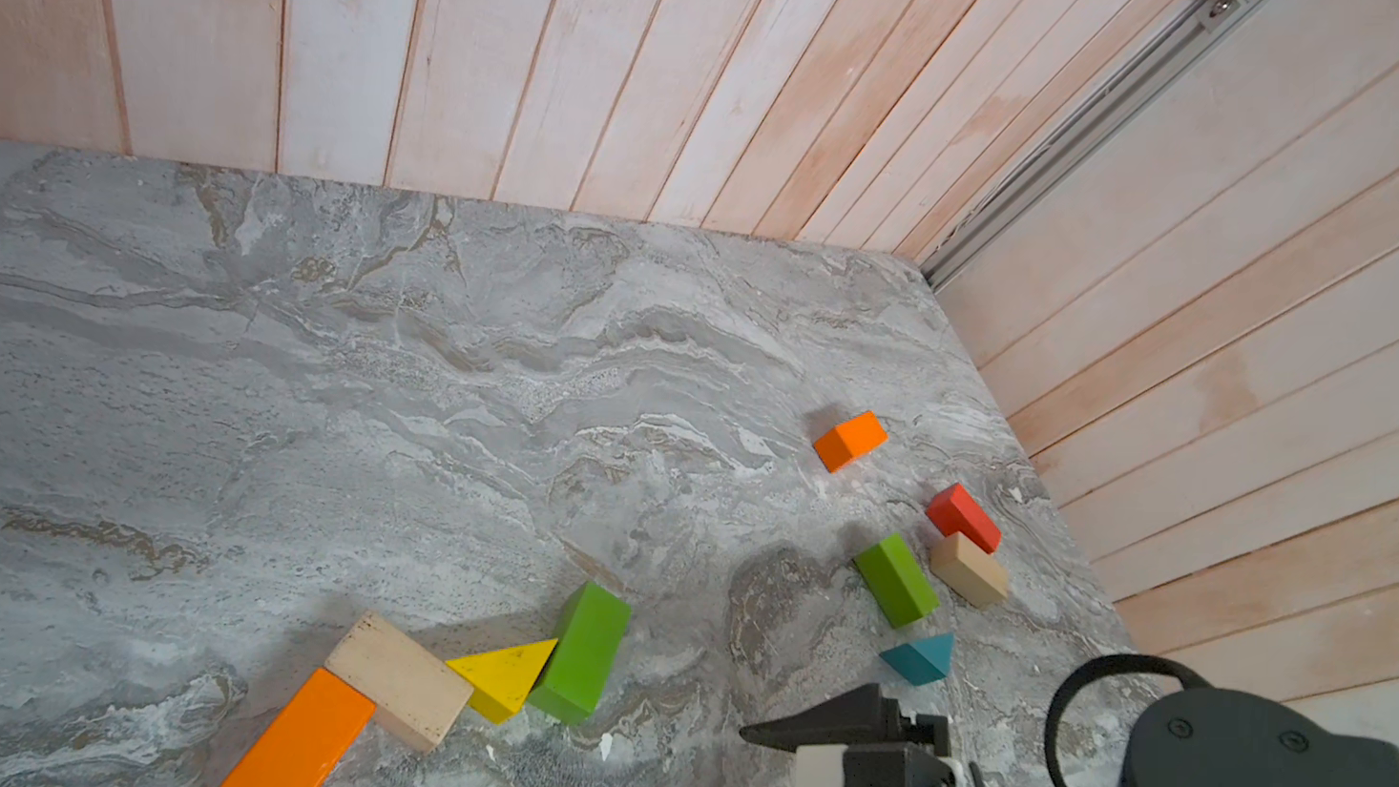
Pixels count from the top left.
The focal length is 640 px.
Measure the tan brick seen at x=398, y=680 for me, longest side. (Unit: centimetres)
close to 5.9 cm
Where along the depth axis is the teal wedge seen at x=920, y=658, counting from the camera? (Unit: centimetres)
About 45.2 cm.
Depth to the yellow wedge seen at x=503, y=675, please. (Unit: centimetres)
That's 30.2 cm.
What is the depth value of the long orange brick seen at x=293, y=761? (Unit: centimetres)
About 24.8 cm.
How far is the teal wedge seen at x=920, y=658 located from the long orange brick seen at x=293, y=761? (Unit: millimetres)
Estimated: 382 mm.
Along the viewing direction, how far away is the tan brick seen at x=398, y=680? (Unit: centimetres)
Looks like 27.9 cm.
